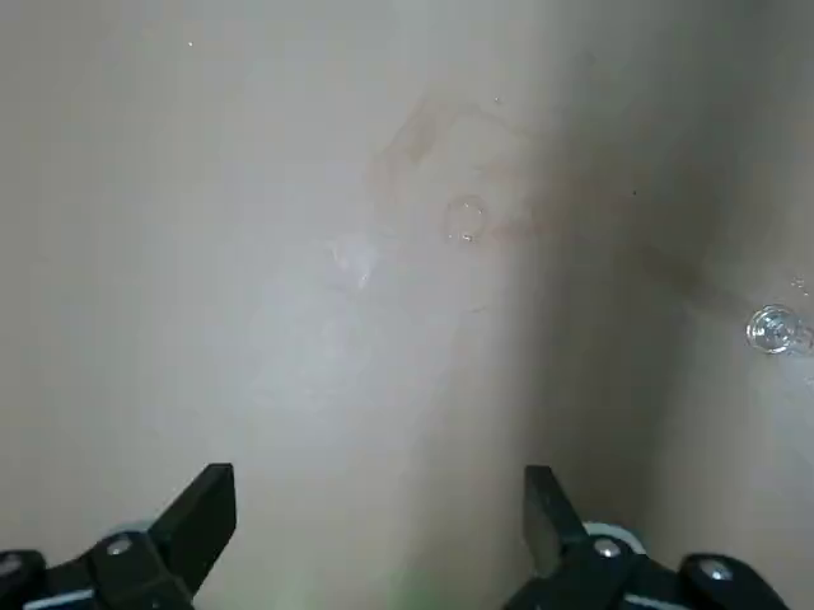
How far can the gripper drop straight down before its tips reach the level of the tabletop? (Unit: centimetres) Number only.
45.6
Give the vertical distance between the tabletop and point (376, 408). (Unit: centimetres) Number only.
0.0
